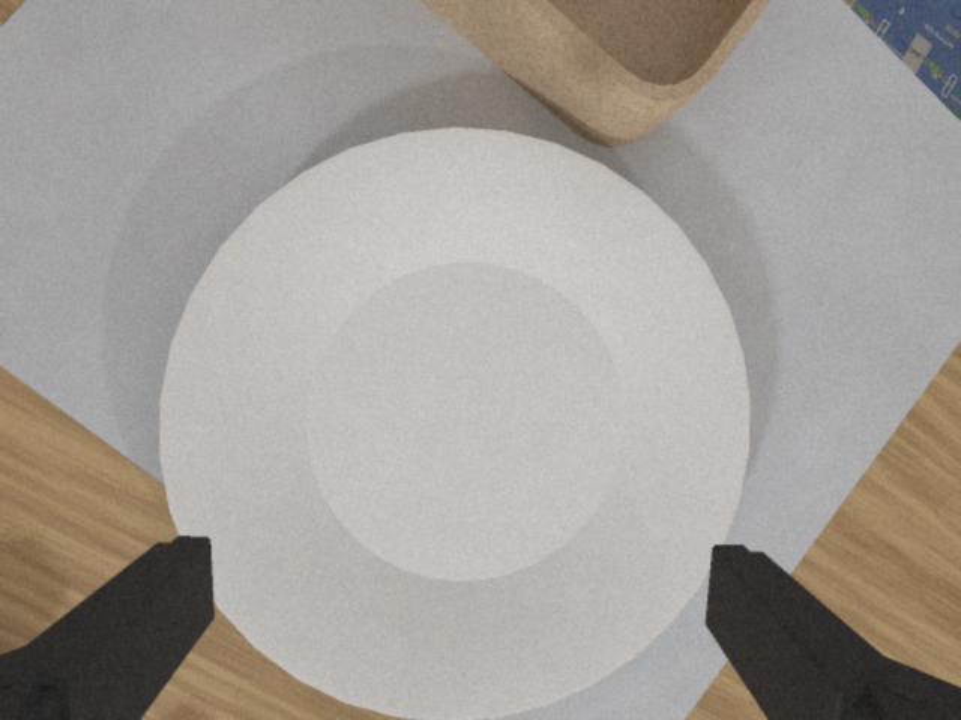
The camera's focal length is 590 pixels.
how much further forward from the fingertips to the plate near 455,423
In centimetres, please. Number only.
11.9
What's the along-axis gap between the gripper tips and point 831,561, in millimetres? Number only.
136
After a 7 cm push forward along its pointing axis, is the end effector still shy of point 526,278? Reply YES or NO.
YES
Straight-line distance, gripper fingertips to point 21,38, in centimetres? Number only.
24.2
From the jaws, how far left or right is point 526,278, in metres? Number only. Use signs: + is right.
+0.024
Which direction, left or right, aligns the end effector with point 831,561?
right
